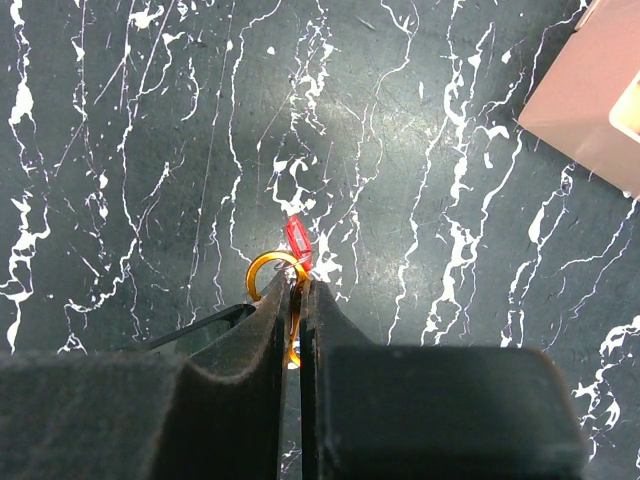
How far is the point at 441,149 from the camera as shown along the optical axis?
27.4cm

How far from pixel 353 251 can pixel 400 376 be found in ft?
0.84

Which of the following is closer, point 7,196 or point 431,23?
point 431,23

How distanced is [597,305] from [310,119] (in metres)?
0.27

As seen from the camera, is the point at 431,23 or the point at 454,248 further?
the point at 454,248

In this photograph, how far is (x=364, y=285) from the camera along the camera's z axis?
30.1 centimetres

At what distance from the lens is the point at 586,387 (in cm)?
33.3

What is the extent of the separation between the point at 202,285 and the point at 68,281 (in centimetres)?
10.1

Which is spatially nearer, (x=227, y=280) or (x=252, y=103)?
(x=252, y=103)

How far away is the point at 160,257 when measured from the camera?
0.29 m

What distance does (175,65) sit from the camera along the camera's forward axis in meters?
0.25

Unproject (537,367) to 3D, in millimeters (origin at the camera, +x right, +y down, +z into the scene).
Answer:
(22, 13, 40)

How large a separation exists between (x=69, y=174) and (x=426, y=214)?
10.01 inches

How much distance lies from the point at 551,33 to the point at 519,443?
30.1cm

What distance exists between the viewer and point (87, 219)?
0.28 meters

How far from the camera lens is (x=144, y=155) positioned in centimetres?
27.0

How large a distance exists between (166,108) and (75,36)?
6.9cm

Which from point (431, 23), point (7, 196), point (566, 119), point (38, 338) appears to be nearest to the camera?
point (566, 119)

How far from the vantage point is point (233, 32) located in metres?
0.25

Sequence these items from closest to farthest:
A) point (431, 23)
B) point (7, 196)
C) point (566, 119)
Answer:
1. point (566, 119)
2. point (431, 23)
3. point (7, 196)

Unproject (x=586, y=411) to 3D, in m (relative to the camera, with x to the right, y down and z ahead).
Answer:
(0.233, 0.147, 0.340)

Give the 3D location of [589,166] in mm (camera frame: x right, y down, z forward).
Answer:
(188, -54, 273)

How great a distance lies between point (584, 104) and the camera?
20.8 centimetres
